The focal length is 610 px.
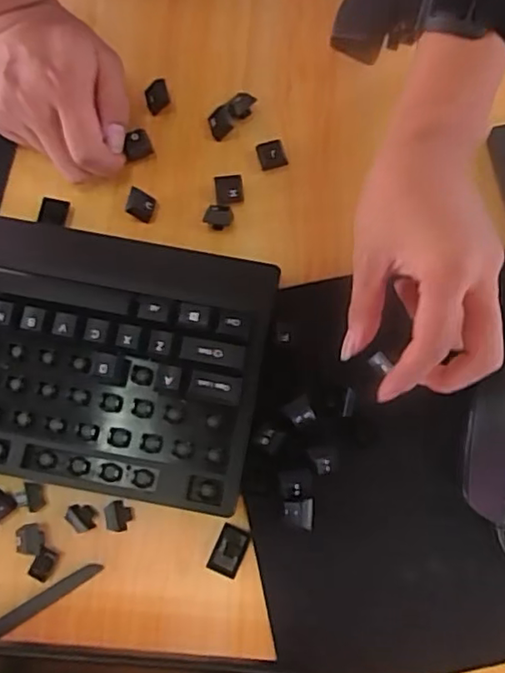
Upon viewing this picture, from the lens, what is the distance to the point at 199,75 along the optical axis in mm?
427

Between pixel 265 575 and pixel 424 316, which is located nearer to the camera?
pixel 424 316

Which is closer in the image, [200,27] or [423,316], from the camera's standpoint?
[423,316]

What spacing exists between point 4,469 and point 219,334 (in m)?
0.145

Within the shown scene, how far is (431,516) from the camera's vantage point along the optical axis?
14.11 inches

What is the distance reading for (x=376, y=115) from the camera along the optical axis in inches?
16.37

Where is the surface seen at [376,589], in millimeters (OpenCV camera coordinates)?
(72, 147, 349)

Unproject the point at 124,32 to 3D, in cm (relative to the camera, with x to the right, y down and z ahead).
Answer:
(-8.9, -21.1, 43.6)

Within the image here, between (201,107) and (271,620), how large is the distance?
0.330 m

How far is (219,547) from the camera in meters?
0.348

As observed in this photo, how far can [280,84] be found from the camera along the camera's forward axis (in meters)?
0.427

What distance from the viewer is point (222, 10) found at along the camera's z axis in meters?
0.440

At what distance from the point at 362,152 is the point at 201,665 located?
333 millimetres

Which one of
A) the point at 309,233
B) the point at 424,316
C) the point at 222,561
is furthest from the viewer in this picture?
the point at 309,233

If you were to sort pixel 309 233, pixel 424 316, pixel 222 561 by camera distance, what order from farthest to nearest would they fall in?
pixel 309 233
pixel 222 561
pixel 424 316

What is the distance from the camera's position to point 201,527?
356 millimetres

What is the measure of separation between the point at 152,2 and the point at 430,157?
0.802ft

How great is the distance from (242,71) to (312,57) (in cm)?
5.0

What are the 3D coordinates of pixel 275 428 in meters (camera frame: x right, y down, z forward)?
(0.013, 0.054, 0.355)

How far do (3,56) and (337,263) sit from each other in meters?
0.241

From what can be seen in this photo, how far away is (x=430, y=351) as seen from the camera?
308 mm

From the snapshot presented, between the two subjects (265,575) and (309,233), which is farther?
(309,233)

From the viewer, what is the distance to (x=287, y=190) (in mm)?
410
